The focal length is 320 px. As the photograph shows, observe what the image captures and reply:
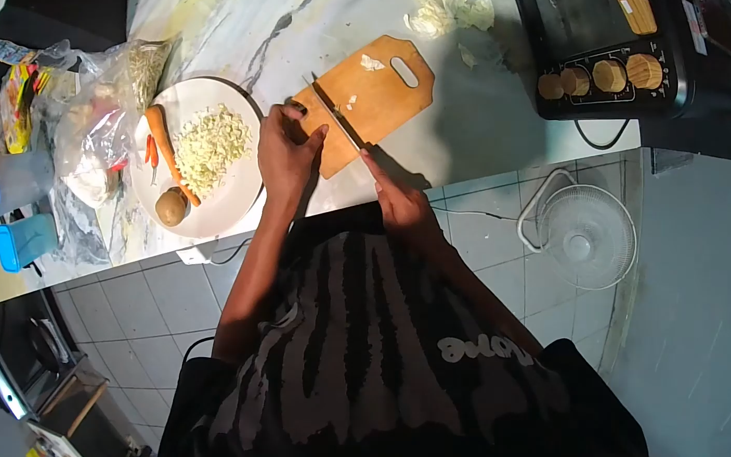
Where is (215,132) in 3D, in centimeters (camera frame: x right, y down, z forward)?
(-23.1, -14.5, 43.7)

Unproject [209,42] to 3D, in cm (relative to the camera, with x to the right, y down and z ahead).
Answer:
(-26.3, -30.5, 41.6)

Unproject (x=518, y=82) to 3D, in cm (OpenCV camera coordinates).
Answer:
(26.7, -25.8, 47.6)

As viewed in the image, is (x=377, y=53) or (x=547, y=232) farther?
(x=547, y=232)

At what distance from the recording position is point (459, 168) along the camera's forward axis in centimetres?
51.6

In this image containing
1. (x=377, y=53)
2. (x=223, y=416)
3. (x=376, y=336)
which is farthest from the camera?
(x=377, y=53)

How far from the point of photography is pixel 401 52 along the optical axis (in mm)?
440

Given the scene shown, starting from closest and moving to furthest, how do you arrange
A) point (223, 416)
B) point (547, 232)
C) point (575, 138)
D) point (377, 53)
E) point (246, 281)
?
1. point (223, 416)
2. point (246, 281)
3. point (377, 53)
4. point (575, 138)
5. point (547, 232)

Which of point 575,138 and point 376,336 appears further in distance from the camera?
point 575,138

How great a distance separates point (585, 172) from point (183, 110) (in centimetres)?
195.0

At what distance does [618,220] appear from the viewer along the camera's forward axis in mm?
1023

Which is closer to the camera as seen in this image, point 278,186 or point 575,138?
point 278,186

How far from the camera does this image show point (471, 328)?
0.27 metres

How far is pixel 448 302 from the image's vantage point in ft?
1.02

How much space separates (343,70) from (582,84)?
1.150 feet

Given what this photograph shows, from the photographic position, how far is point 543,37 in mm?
390

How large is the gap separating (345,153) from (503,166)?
0.917ft

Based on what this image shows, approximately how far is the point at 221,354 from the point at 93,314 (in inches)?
77.59

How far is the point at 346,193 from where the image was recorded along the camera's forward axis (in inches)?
19.81

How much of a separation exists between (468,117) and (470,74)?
2.90 inches

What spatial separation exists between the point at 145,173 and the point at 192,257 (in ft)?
0.82

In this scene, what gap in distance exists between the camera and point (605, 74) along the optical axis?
0.27 m

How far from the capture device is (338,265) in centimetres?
38.3
